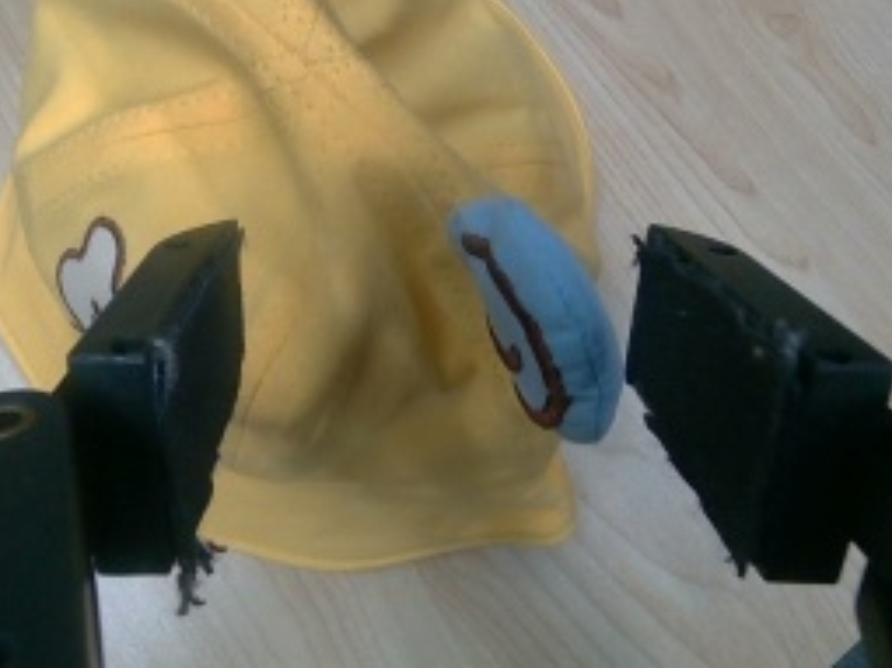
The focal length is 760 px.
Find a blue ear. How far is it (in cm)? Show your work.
Pixel: (547, 313)
Edges: (496, 196), (596, 439)
Apparent span = sqrt((596 - 496)^2 + (439 - 196)^2) = 263 px
Physical span: about 4.2 cm
Distance = focal length * physical span / apparent span = 760 * 4.2 / 263 = 12.1 cm
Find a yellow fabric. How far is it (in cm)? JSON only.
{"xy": [285, 82], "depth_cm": 12.8}
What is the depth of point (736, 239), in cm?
28.1
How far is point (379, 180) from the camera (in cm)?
12.9
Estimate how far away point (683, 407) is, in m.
0.09
